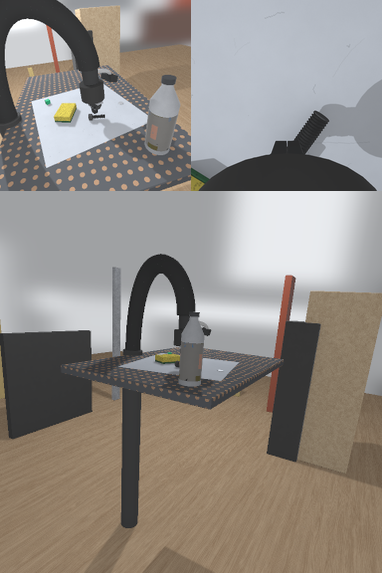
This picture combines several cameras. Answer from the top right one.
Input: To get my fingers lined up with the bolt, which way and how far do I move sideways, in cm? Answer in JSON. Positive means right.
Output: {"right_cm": 2.1}
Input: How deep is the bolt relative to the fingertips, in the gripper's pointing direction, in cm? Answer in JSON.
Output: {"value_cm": 0.8}
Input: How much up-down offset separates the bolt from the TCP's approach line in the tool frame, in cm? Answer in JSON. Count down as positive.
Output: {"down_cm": -1.3}
